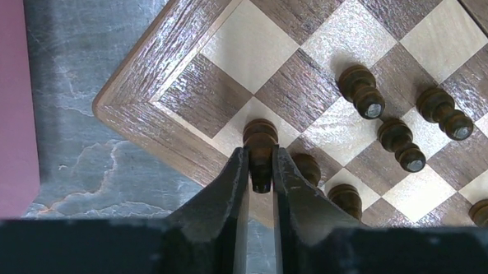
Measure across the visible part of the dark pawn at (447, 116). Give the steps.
Real size ≈ 2.7 cm
Endpoints: (423, 93), (467, 136)
Size in pixels = √((467 - 423)² + (136 - 93)²) = 62 px
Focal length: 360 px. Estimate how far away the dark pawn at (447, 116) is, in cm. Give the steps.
Distance from the camera = focal length · real size / size in pixels = 360 · 2.7 / 62 = 15.7 cm
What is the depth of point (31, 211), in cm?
21.2
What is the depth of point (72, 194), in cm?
20.8
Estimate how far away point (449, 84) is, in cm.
16.3
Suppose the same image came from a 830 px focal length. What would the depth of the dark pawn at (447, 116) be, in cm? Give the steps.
Distance from the camera = focal length · real size / size in pixels = 830 · 2.7 / 62 = 36.1 cm
